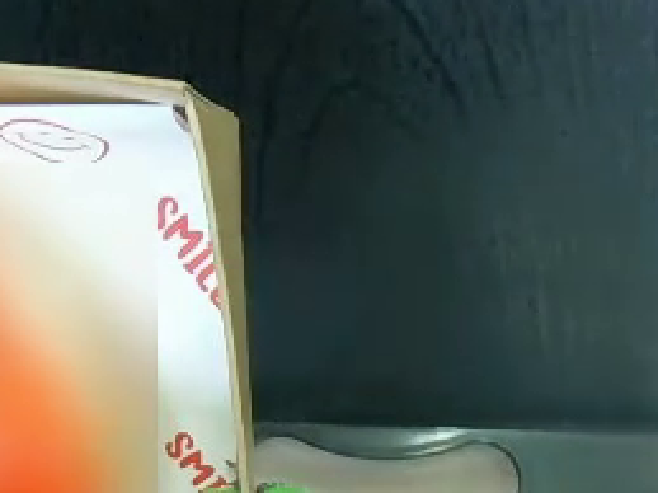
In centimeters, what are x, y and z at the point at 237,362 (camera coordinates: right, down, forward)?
(-1.4, 1.7, 13.7)

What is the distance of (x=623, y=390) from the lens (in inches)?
10.45

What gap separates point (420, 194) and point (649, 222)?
6.4 centimetres

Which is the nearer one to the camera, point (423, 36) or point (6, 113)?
point (6, 113)

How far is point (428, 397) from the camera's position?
0.27 m

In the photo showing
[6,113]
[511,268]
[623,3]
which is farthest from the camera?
[511,268]

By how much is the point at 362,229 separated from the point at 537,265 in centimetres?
4.9

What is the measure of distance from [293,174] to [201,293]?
10.9 cm

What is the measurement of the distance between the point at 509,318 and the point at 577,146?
2.12 inches

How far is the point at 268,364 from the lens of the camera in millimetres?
269

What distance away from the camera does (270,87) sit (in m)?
0.23

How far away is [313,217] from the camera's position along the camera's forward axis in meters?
0.25

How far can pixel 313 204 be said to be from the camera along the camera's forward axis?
0.24m

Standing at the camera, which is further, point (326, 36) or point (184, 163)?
point (326, 36)

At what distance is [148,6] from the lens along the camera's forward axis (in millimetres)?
224

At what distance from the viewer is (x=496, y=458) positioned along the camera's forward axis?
0.28 metres

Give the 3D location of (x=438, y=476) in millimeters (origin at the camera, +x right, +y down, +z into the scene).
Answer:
(35, 71, 278)

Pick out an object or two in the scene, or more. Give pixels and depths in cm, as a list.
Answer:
- shallow brown cardboard box [224,240]: 13.6 cm
- dark plastic tray [440,47]: 22.5 cm
